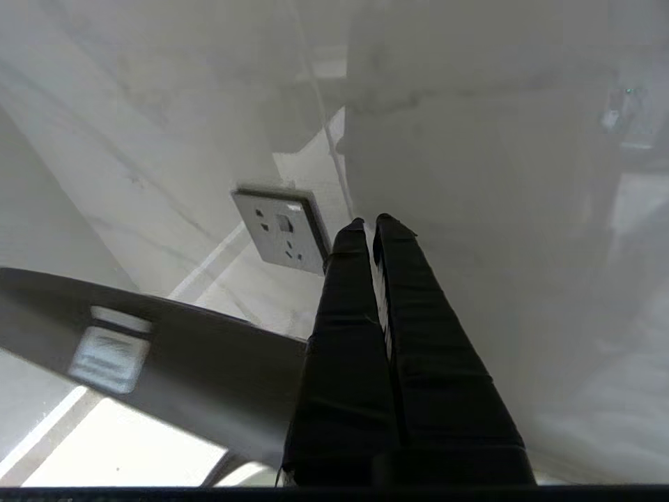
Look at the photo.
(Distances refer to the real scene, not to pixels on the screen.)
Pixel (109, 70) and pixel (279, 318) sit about 33.2 centimetres from each other.
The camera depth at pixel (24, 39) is 47.3 centimetres.
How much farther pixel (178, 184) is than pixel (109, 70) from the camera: 6.6 centimetres.
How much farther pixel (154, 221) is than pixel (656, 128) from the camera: 36.7 centimetres.
